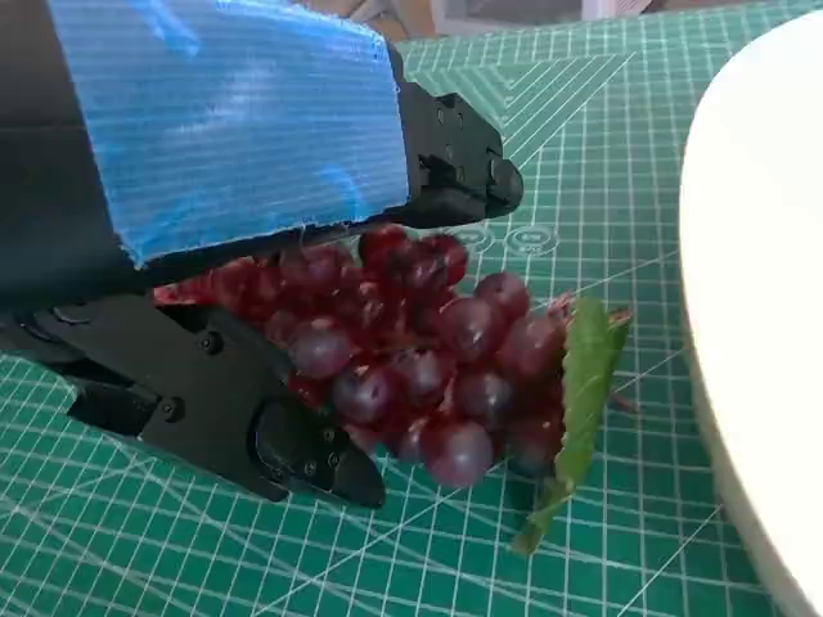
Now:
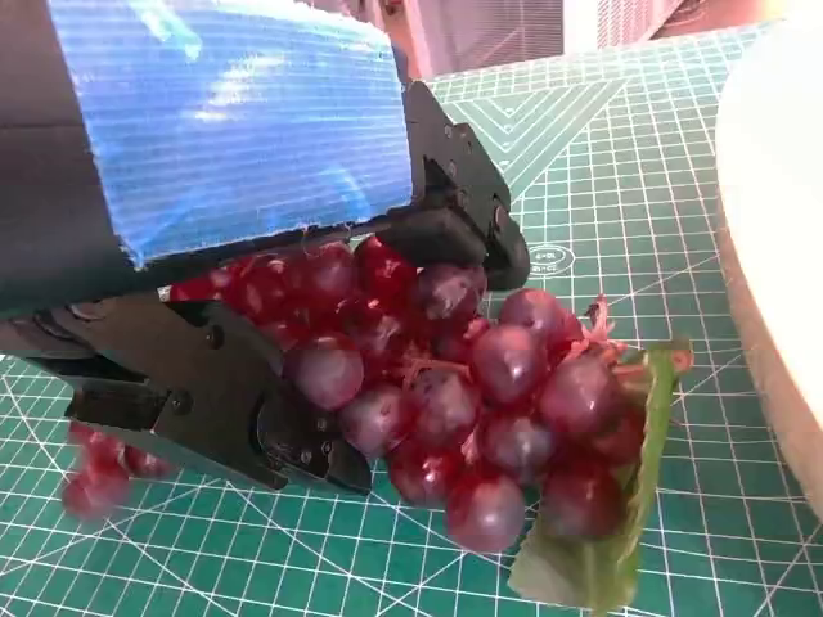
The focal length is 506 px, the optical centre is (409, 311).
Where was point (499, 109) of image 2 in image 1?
[502, 80]
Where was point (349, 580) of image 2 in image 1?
[341, 519]
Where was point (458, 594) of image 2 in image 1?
[431, 534]
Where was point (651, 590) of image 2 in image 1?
[588, 539]
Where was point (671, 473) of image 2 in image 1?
[619, 441]
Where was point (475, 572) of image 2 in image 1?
[447, 517]
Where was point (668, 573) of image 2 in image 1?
[605, 525]
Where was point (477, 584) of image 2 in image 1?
[448, 526]
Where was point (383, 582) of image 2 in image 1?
[370, 522]
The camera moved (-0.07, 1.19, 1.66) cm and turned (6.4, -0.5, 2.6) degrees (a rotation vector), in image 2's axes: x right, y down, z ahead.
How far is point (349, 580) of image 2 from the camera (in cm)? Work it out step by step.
Same point in image 1: (341, 519)
Lens distortion: small
Corrected for the turn = (341, 519) rotated by (-6.4, 0.5, -2.6) degrees = (353, 591)
Shift in y = 591 - 580 = 11 px
Pixels from centre = 591 - 311 = 280 px
Depth = (focal length * move down - pixels from centre * move ahead) / shift = (506 * 1.19 - 280 * 1.66) / 11 = (602.14 - 464.8) / 11 = 137.34 / 11 = 12.5 cm
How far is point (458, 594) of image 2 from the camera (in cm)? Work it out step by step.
Same point in image 1: (431, 534)
Lens distortion: small
Corrected for the turn = (431, 534) rotated by (-6.4, 0.5, -2.6) degrees = (449, 604)
Shift in y = 604 - 594 = 10 px
Pixels from centre = 604 - 311 = 293 px
Depth = (focal length * move down - pixels from centre * move ahead) / shift = (506 * 1.19 - 293 * 1.66) / 10 = (602.14 - 486.38) / 10 = 115.76 / 10 = 11.6 cm
